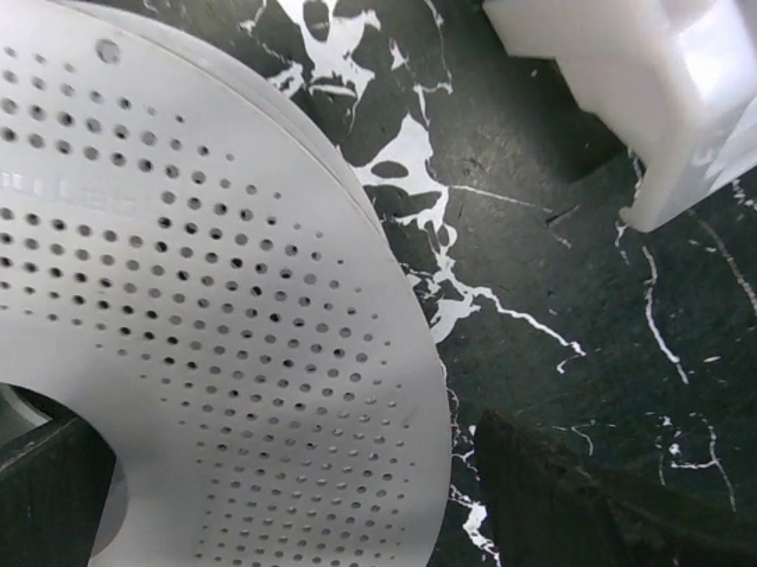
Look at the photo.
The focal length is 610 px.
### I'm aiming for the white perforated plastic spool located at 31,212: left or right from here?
Left.

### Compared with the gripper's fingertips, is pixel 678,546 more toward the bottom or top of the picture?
Bottom.

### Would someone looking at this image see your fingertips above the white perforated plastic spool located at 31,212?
No.

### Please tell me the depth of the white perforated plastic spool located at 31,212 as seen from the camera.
Around 104 millimeters.

